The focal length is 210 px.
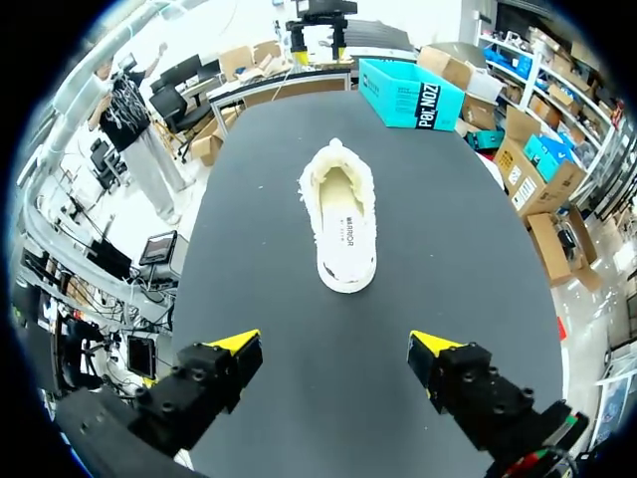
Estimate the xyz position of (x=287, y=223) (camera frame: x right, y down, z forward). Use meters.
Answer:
(-0.073, -0.049, 0.331)

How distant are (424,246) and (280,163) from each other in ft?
1.085

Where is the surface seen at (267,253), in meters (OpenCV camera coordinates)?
(-0.098, -0.001, 0.307)

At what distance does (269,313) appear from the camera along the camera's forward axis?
264mm

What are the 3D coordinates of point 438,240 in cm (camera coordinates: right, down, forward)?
(16.9, -2.2, 30.1)

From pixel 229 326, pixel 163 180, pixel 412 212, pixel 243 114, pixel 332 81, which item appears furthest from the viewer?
pixel 163 180

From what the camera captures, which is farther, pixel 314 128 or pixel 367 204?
pixel 314 128

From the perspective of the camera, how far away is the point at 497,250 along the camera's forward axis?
0.940 ft

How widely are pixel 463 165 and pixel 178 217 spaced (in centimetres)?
193.0

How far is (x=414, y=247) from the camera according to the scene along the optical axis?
11.72 inches

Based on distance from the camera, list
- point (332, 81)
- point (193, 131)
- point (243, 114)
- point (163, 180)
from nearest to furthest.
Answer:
point (243, 114) < point (332, 81) < point (163, 180) < point (193, 131)

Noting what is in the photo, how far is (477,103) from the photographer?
1.171 meters

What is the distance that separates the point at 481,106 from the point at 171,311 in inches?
112.19

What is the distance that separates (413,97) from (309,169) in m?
0.386

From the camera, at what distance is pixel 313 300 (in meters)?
0.270

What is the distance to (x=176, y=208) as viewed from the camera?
149.5 centimetres

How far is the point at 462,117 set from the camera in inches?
51.92

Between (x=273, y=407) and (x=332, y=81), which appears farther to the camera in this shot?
(x=332, y=81)

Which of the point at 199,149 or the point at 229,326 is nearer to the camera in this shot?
the point at 229,326

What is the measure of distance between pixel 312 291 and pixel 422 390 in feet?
0.654

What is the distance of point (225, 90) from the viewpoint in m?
0.943

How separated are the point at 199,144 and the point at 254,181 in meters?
1.672

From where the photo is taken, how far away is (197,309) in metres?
0.269
